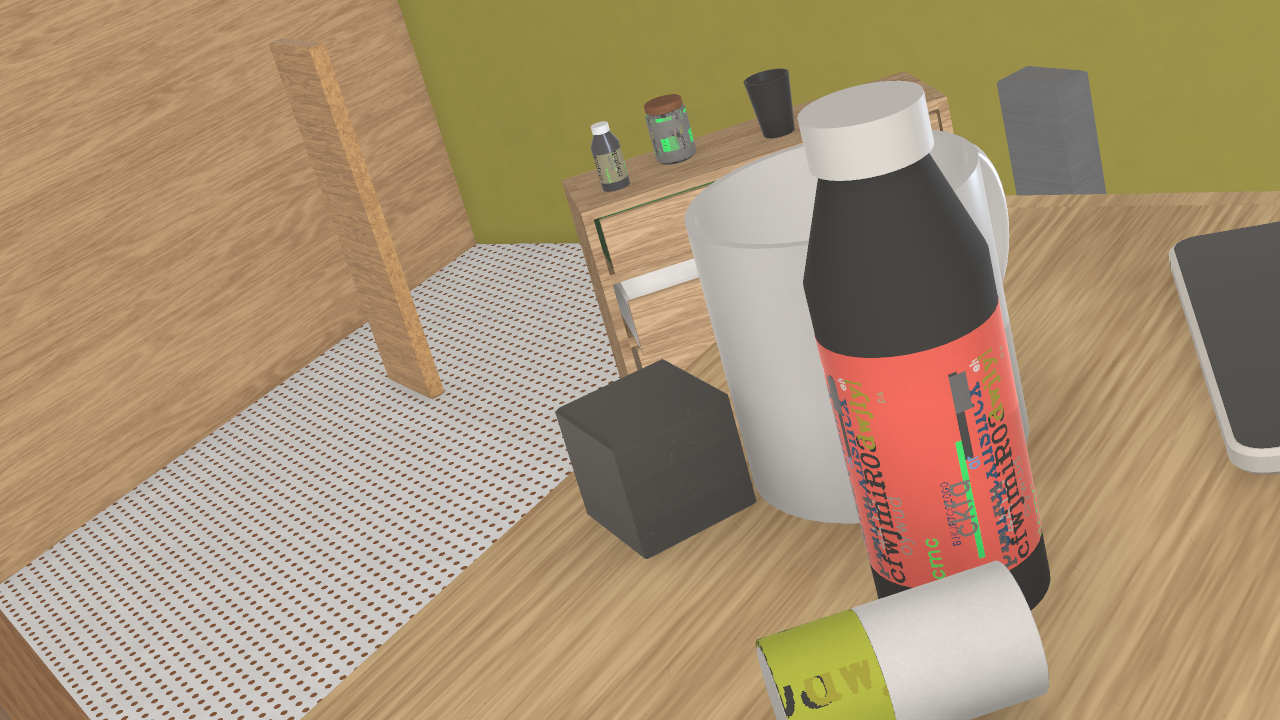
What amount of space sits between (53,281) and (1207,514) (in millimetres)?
3550

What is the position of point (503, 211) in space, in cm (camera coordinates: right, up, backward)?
(-37.8, 41.2, -468.8)

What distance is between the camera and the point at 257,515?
3.587 meters

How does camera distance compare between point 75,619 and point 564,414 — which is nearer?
point 564,414

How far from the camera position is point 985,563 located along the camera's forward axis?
0.422m

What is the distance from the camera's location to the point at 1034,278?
0.611 metres

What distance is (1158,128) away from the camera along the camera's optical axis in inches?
139.23

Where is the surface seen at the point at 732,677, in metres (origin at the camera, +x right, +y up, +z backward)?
(0.024, -0.083, -0.441)

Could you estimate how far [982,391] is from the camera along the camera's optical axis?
406 mm

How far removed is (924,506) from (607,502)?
12.6cm

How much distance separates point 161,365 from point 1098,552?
369.8 cm

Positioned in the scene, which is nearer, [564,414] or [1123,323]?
[564,414]

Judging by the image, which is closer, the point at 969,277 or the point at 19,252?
the point at 969,277

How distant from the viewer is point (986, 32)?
11.948 ft

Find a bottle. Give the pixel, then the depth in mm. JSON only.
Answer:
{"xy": [914, 349], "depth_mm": 397}

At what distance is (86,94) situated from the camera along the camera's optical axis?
3.744 meters

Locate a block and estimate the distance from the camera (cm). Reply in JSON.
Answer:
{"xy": [656, 457], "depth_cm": 49.6}

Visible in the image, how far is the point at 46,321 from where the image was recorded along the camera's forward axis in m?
3.682

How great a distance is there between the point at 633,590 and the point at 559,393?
3258 mm
